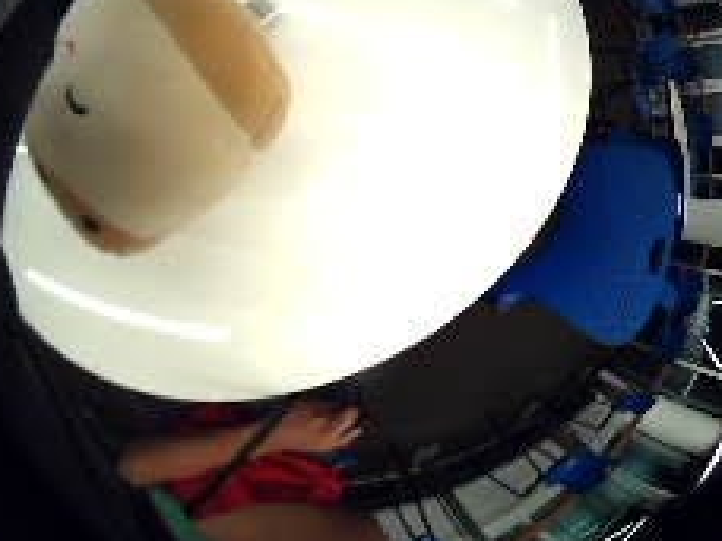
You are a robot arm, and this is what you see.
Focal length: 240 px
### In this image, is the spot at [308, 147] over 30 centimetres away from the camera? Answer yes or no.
No.

